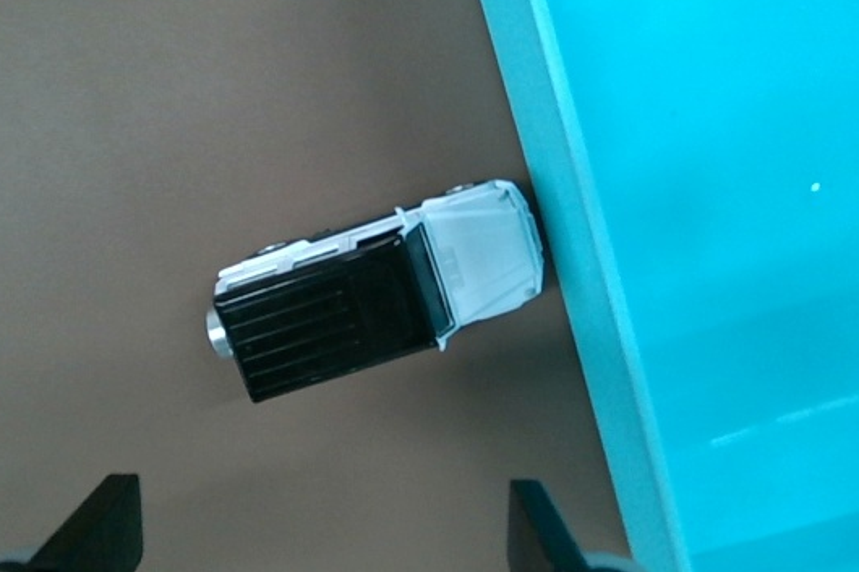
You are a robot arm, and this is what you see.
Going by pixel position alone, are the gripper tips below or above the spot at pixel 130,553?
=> above
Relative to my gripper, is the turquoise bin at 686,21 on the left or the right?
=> right
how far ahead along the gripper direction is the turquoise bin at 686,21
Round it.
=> around 10 cm
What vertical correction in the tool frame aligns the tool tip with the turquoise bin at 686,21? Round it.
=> up by 15 cm
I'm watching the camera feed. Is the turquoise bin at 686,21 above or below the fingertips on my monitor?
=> above
